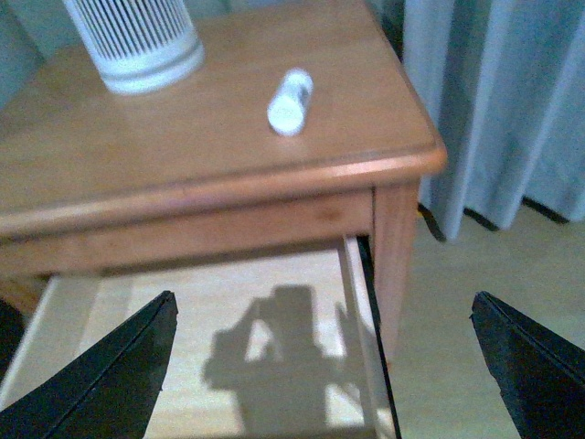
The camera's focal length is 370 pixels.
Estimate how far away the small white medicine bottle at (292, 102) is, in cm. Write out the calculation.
Actual size ≈ 2.9 cm
Edges: (273, 97), (307, 106)
Apparent size = √((307 - 273)² + (106 - 97)²) = 35 px
Distance from the camera = focal length · actual size / apparent size = 370 · 2.9 / 35 = 30.7 cm
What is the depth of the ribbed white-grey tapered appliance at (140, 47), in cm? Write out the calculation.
Actual size ≈ 12.7 cm
Edges: (85, 47), (203, 47)
Apparent size = 203 - 85 = 118 px
Distance from the camera = focal length · actual size / apparent size = 370 · 12.7 / 118 = 39.8 cm
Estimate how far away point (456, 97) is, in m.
0.616
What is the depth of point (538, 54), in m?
0.570
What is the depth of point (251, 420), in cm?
33.1
